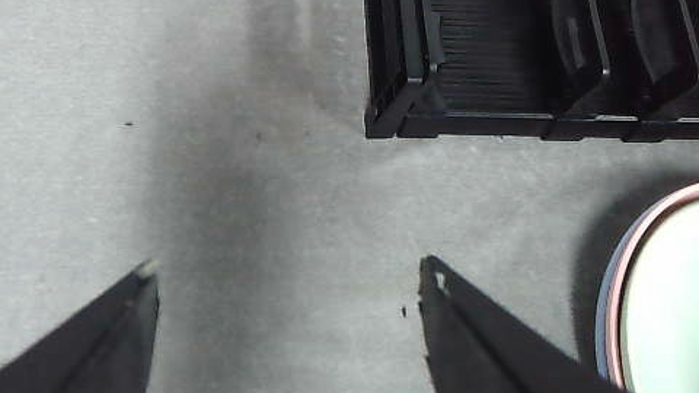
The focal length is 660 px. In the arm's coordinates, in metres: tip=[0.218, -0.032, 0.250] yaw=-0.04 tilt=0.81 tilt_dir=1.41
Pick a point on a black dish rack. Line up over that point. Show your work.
Black dish rack: at (511, 48)
Spot straight below the gripper: (236, 380)
Offset right in the image ≈ 0.166 m
Offset up in the image ≈ 0.194 m
Image right, in the arm's axes = (cos(yaw), sin(yaw)) = (cos(-0.04), sin(-0.04)) = (0.999, -0.040)
Image up, in the arm's axes = (-sin(yaw), cos(yaw)) = (0.040, 0.999)
Move = offset right × image right + offset up × image up = 0.166 × (0.999, -0.040) + 0.194 × (0.040, 0.999) = (0.174, 0.187) m
Goal = tip + move = (0.218, -0.032) + (0.174, 0.187) = (0.392, 0.155) m
Distance to move = √(0.174² + 0.187²) = 0.255 m
Lined up before the move (within 0.02 m)? 0.255 ≥ 0.02, so no
